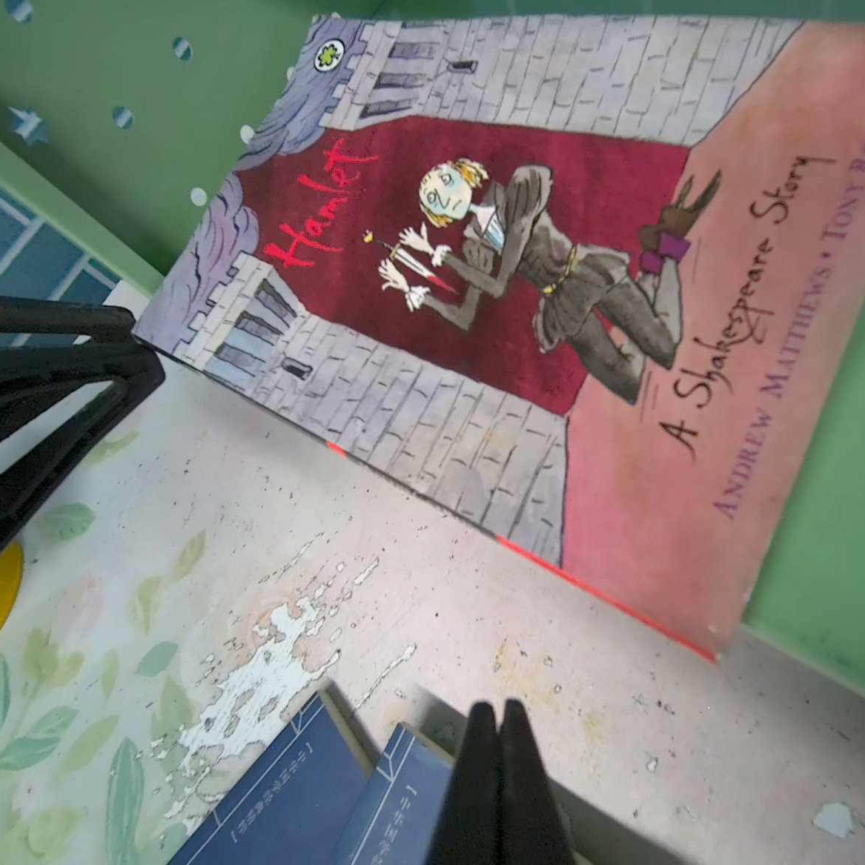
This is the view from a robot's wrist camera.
Planning a pinch grasp on the red-and-grey castle-cover book: how wide is it?
Answer: I'd put it at 12.9 cm.
